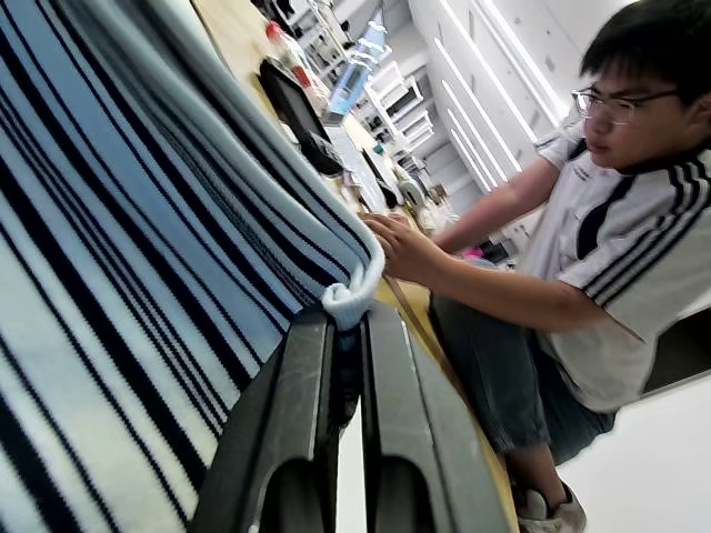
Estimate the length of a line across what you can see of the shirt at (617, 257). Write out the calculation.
Real size ~ 49.5 cm
Edge pixels: (592, 408), (632, 170)
Apparent size = sqrt((632 - 592)**2 + (408 - 170)**2) = 241 px
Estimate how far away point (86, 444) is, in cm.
10.7
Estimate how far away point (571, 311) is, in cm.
58.0
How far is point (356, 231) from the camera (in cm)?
9.6
